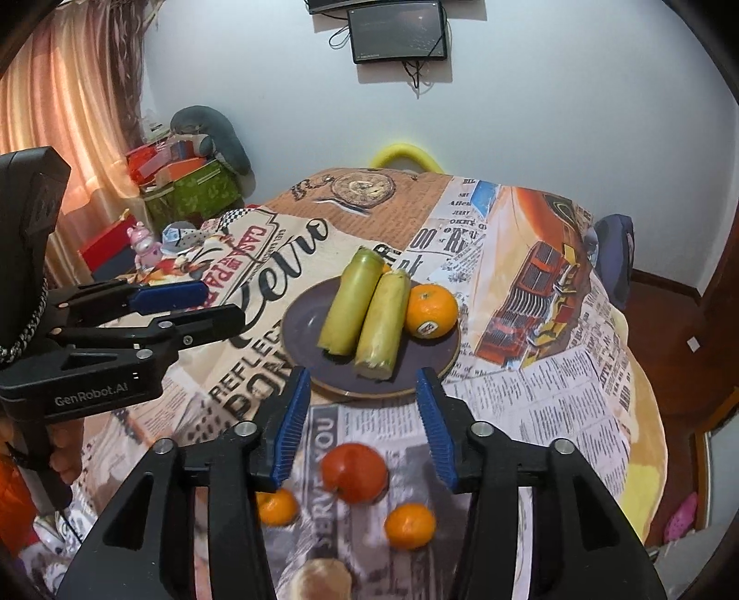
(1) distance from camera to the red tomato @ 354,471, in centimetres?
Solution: 17 cm
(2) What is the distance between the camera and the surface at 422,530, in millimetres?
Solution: 149 mm
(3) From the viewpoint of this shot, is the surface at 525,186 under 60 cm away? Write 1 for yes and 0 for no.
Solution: 0
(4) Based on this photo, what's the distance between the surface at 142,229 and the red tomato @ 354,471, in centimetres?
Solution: 103 cm
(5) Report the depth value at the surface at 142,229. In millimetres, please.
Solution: 755 mm
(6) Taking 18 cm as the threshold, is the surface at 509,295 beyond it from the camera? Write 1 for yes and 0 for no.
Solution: 1
